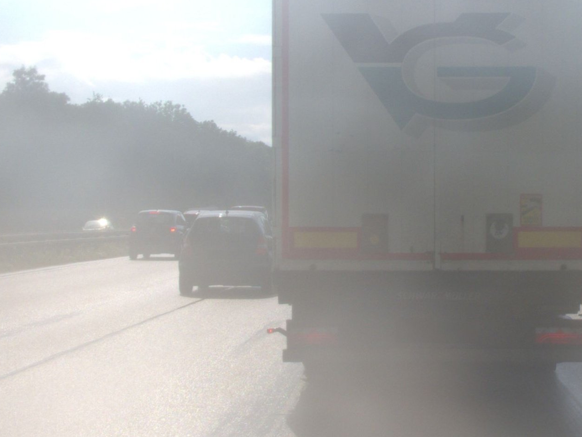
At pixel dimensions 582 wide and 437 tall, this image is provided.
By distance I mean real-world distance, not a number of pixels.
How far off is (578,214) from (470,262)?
37.2 inches

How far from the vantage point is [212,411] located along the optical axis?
12.2 meters

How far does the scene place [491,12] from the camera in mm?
11952

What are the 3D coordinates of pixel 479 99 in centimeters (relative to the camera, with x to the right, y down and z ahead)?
(142, -89, 1191)

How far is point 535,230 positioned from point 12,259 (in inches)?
1213

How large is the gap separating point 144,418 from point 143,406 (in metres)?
0.46

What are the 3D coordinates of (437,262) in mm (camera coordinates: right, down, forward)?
(1102, 332, 11884)

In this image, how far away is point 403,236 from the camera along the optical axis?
12.2 m

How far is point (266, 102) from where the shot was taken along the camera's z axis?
39.2 ft

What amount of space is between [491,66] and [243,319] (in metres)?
2.65

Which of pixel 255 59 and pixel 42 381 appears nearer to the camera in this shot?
pixel 255 59

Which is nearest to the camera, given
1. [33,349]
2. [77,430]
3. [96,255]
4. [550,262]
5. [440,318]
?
[77,430]

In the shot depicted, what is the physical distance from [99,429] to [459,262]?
297cm

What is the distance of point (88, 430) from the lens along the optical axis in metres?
10.8

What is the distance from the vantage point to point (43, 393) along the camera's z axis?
42.9 feet

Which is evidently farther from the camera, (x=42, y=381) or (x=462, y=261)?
(x=42, y=381)

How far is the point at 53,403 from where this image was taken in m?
12.7

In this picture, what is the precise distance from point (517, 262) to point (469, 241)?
46 cm

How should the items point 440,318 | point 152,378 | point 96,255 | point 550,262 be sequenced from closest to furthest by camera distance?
1. point 550,262
2. point 152,378
3. point 440,318
4. point 96,255

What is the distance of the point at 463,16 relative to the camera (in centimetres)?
1198

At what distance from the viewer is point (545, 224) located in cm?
1204

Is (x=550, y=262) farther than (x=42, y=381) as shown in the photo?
No

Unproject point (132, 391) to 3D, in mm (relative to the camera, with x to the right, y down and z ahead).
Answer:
(-1339, 1445, 13420)
